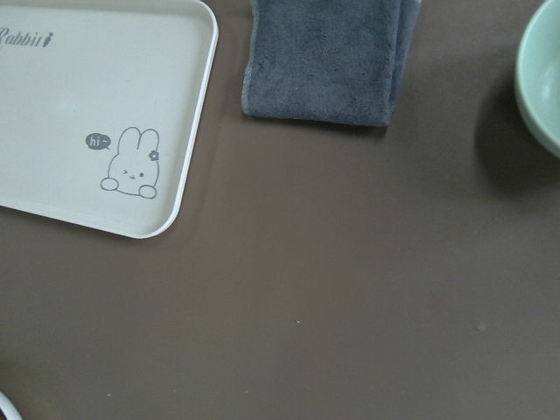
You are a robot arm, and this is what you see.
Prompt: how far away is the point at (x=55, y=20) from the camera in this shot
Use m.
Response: approx. 0.412 m

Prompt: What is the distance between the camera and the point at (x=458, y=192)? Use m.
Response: approx. 0.299 m

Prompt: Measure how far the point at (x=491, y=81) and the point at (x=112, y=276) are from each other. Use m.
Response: approx. 0.349 m

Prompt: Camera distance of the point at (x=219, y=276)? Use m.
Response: approx. 0.336 m

